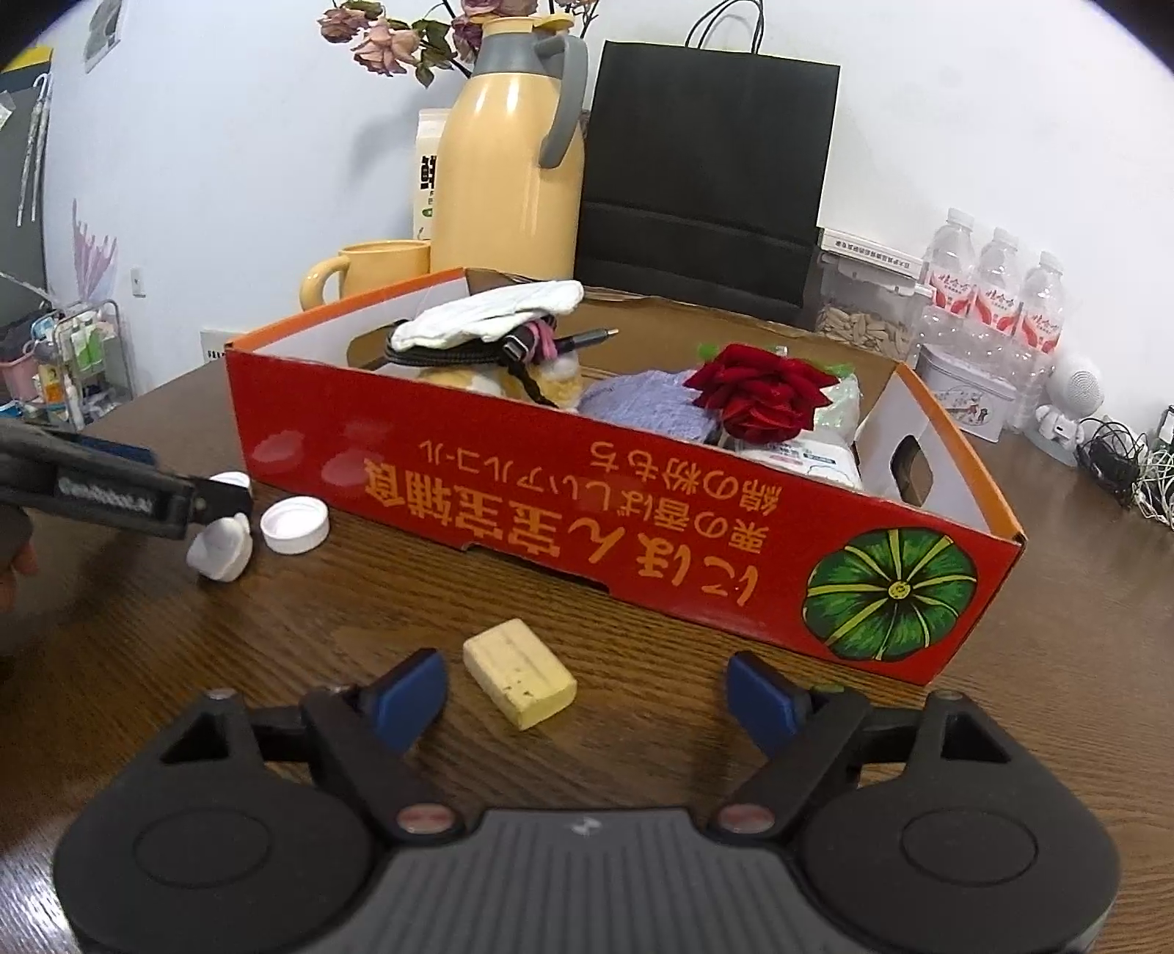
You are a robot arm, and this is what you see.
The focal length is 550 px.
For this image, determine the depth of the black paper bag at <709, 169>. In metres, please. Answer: 0.442 m
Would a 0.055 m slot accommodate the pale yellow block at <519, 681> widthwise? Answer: yes
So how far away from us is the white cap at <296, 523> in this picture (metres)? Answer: 0.198 m
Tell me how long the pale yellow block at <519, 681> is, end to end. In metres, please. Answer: 0.033 m
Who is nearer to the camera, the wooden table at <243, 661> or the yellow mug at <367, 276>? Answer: the wooden table
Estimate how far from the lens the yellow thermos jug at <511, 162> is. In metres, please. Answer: 0.375 m
